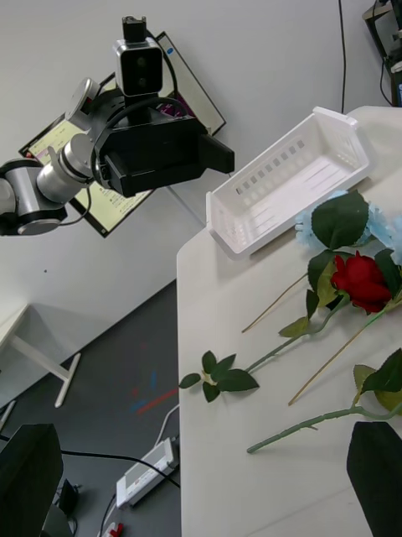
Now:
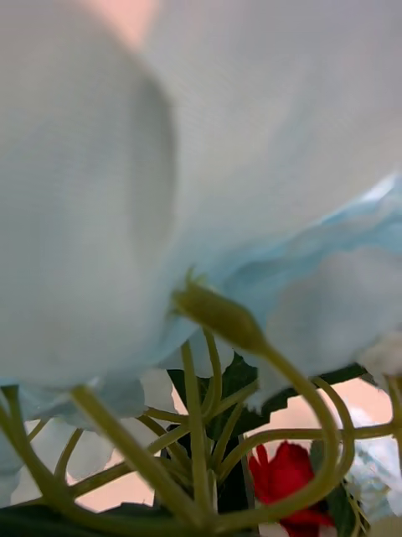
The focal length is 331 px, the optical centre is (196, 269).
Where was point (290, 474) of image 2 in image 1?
[358, 265]
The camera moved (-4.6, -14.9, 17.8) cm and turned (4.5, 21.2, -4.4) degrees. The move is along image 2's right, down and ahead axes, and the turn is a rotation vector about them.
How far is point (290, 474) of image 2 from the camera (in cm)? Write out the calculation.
In image 1: (358, 265)
Lens distortion: small
Corrected for the turn = (358, 265) rotated by (-4.5, -21.2, 4.4) degrees = (223, 297)
Disparity in y = 297 - 474 = -177 px
Pixels from centre = 297 - 269 = 28 px
Depth = (focal length * move down - pixels from centre * move ahead) / disparity = (331 * (-14.9) - 28 * 17.8) / (-177) = (-4931.9 - 498.4) / (-177) = -5430.3 / (-177) = 30.7 cm
